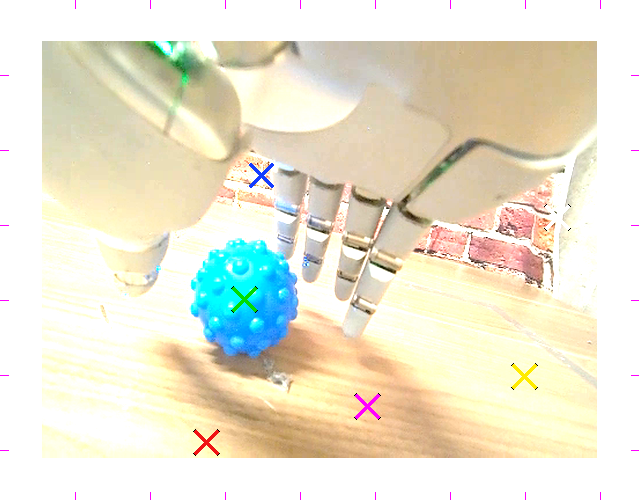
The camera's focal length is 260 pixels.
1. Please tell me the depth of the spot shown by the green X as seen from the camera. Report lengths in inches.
Its depth is about 4.6 inches.
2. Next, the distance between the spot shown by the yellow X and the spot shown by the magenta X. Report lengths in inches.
Approximately 6.0 inches.
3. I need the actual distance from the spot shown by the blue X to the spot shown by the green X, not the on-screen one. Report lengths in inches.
That's roughly 20.2 inches.
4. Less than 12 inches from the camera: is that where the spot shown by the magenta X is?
Yes
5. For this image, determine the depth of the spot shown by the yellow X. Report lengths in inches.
Around 8.3 inches.
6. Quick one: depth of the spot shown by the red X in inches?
I'd say 3.9 inches.
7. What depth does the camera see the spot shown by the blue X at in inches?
Looks like 23.0 inches.
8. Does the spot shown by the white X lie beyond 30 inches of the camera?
No
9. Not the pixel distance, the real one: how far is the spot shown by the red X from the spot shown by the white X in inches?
Straight line: 24.1 inches.
